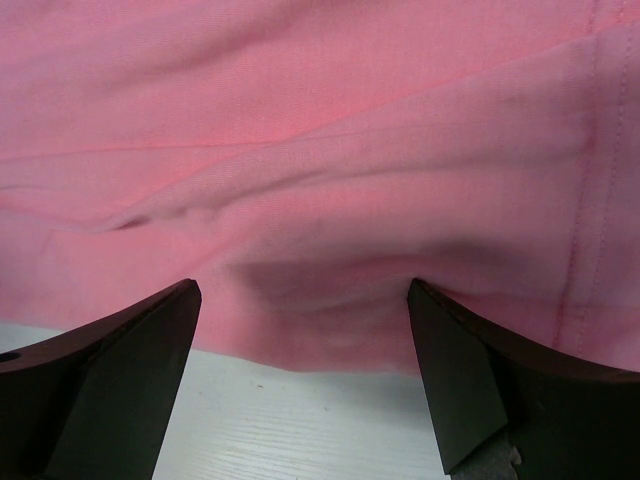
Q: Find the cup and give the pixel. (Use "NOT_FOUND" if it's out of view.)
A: NOT_FOUND
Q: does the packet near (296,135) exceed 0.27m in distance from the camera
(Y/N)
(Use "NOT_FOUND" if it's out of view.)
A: NOT_FOUND
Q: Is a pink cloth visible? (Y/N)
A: Y
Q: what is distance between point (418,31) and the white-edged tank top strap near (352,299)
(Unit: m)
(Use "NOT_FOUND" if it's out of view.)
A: NOT_FOUND
